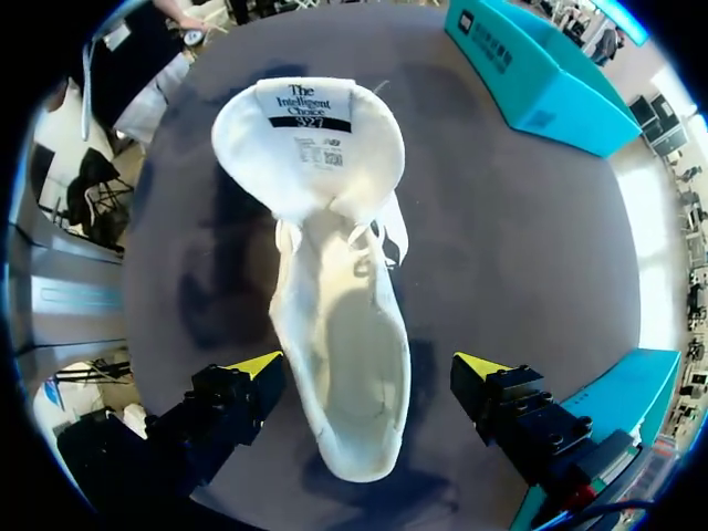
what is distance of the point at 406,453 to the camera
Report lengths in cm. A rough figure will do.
Approx. 20 cm
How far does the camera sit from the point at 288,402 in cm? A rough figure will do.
Approx. 21 cm
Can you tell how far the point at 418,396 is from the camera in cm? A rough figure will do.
Approx. 21 cm
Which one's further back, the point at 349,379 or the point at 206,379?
The point at 349,379
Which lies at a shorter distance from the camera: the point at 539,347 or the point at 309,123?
The point at 309,123
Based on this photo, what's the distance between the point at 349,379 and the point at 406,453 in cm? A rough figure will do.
Approx. 12 cm
